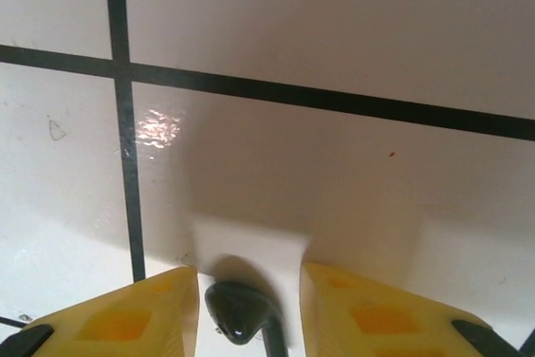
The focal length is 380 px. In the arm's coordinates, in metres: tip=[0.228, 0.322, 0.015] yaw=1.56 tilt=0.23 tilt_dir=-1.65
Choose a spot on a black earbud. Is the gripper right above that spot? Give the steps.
Black earbud: at (242, 312)
Spot straight below the gripper: (248, 285)
Error right in the image ≈ 0.000 m
Error up in the image ≈ -0.005 m
Image right, in the arm's axes = (cos(yaw), sin(yaw)) = (cos(1.56), sin(1.56)) = (0.011, 1.000)
Image up, in the arm's axes = (-sin(yaw), cos(yaw)) = (-1.000, 0.011)
Move = error right * image right + error up * image up = 0.000 * (0.011, 1.000) + (-0.005) * (-1.000, 0.011) = (0.005, 0.000) m
Target = tip + move = (0.228, 0.322) + (0.005, 0.000) = (0.233, 0.322) m
Length of the move = sqrt(0.005^2 + 0.000^2) = 0.005 m
Lined up (within 0.02 m)? 0.005 < 0.02, so yes
